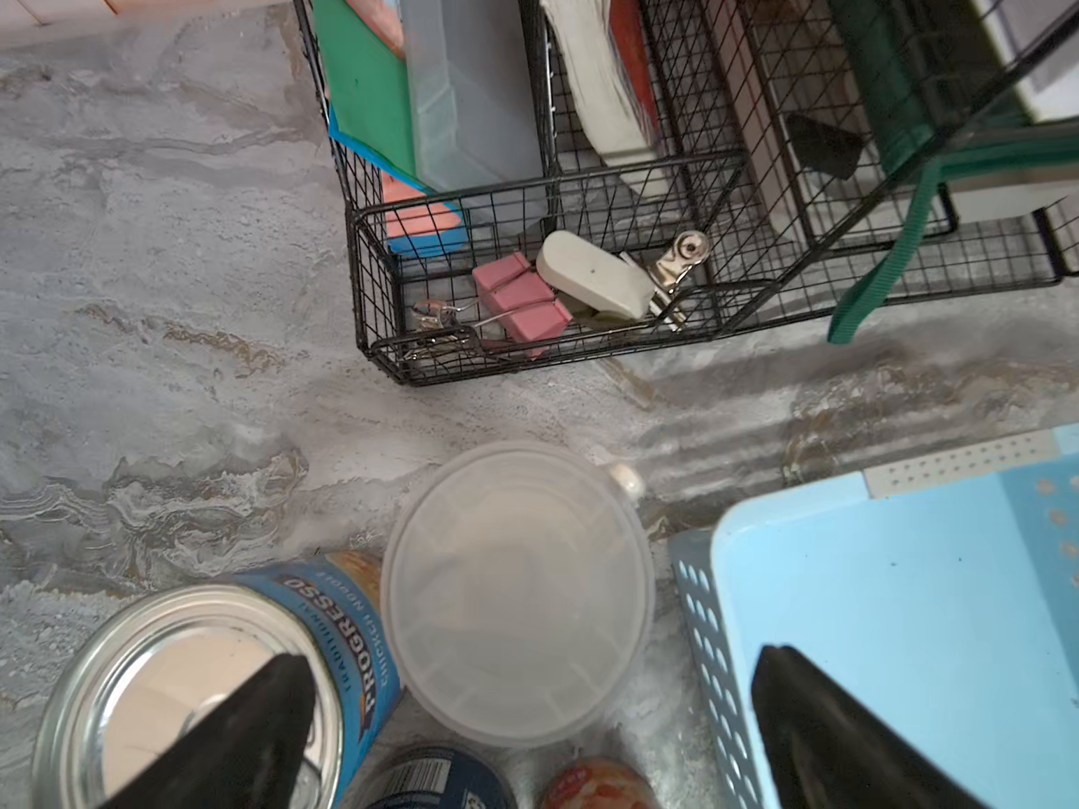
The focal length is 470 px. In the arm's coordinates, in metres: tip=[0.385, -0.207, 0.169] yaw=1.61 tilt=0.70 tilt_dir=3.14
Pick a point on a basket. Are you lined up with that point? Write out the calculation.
Basket: pixel (989, 583)
Spot straight below the gripper: (532, 646)
Offset right in the image ≈ 0.247 m
Offset up in the image ≈ -0.008 m (measured parallel to the ground, though from here the point appears above the landing spot)
Image right, in the arm's axes = (cos(yaw), sin(yaw)) = (cos(1.61), sin(1.61)) = (-0.039, 0.999)
Image up, in the arm's axes = (-sin(yaw), cos(yaw)) = (-0.999, -0.039)
Move = offset right × image right + offset up × image up = 0.247 × (-0.039, 0.999) + (-0.008) × (-0.999, -0.039) = (-0.002, 0.247) m
New position = tip + move = (0.385, -0.207) + (-0.002, 0.247) = (0.383, 0.040) m
Distance to move = √((-0.002)² + 0.247²) = 0.247 m
Lined up (within 0.02 m)? 0.247 ≥ 0.02, so no
